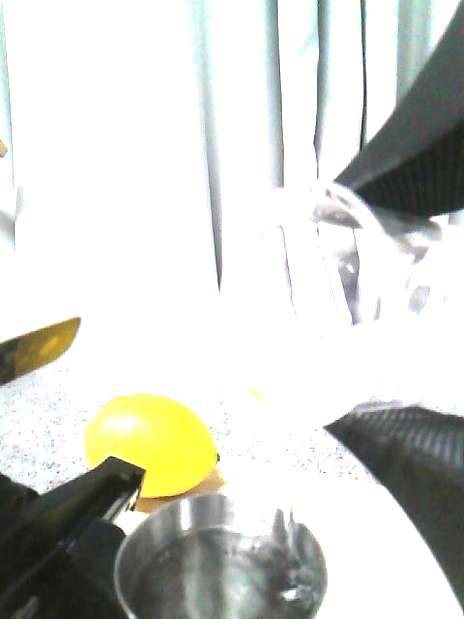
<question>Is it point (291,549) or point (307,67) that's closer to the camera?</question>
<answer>point (291,549)</answer>
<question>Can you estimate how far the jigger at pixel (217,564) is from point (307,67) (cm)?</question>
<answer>roughly 56.5 cm</answer>
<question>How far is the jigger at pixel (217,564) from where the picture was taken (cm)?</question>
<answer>roughly 12.2 cm</answer>
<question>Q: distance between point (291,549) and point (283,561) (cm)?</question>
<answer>roughly 0.4 cm</answer>
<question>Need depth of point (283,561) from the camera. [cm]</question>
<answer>roughly 12.0 cm</answer>
